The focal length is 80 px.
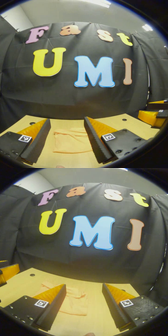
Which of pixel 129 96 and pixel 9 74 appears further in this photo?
pixel 129 96

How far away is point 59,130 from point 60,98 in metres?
0.322

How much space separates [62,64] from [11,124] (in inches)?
43.64

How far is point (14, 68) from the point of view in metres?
0.532

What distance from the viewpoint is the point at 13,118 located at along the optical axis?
504mm

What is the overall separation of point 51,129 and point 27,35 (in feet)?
4.157

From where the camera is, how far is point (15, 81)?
20.95 inches

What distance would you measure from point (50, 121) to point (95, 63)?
758 mm

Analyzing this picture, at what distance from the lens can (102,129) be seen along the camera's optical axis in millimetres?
90

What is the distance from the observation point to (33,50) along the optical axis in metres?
0.592

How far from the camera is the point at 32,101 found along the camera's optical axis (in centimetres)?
57.3

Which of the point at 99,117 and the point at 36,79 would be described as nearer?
the point at 36,79

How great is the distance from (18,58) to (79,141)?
1061 mm

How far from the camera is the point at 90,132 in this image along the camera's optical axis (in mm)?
90

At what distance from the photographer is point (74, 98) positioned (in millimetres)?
651

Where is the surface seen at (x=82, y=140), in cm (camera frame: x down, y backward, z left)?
(41.3, -35.1, -1.8)

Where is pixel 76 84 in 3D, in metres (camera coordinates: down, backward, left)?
(0.006, -0.652, 0.062)

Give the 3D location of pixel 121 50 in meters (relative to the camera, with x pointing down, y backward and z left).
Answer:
(-0.463, -0.779, -0.504)

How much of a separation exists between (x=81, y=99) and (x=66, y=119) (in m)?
0.279

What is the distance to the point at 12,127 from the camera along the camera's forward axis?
0.895ft
